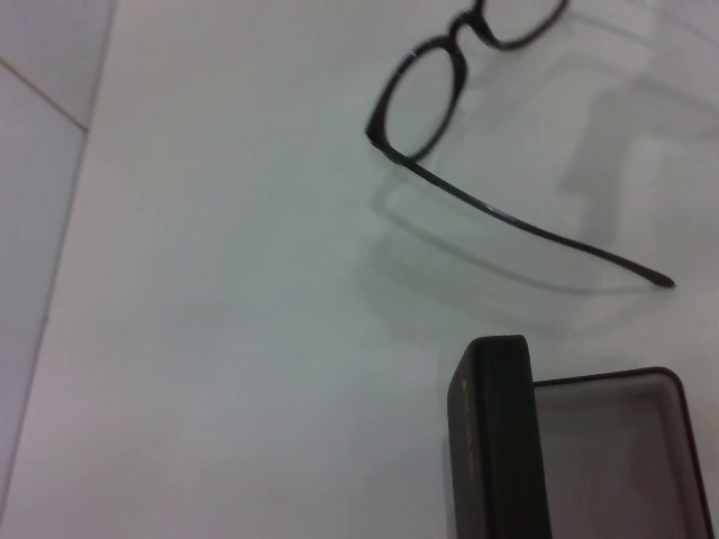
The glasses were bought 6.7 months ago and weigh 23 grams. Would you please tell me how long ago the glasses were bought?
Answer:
The glasses were bought 6.7 months ago.
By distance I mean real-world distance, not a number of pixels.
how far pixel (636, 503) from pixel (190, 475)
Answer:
Around 7.8 inches, point to point.
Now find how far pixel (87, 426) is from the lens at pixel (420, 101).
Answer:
I get 9.9 inches.
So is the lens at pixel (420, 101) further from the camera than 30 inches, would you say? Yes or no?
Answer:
no
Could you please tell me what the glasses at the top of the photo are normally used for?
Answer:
They are normally worn to help someone see more clearly.
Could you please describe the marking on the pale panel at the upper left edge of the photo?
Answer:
A thin, dark diagonal line
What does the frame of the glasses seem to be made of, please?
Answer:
Dark, shiny plastic
